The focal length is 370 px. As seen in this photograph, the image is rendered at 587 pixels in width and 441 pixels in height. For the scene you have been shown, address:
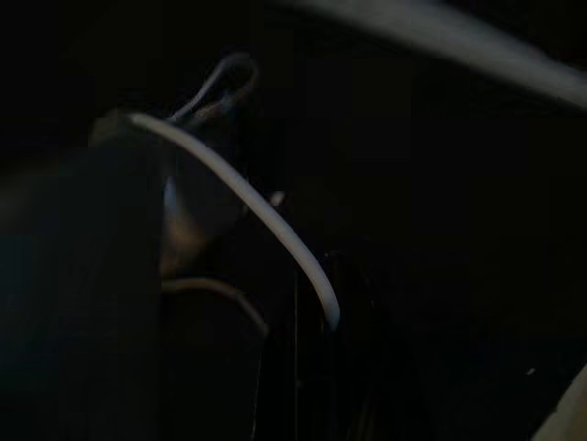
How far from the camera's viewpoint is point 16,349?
4.79 inches

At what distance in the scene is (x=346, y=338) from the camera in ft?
0.237

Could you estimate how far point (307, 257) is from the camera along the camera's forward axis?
0.084m
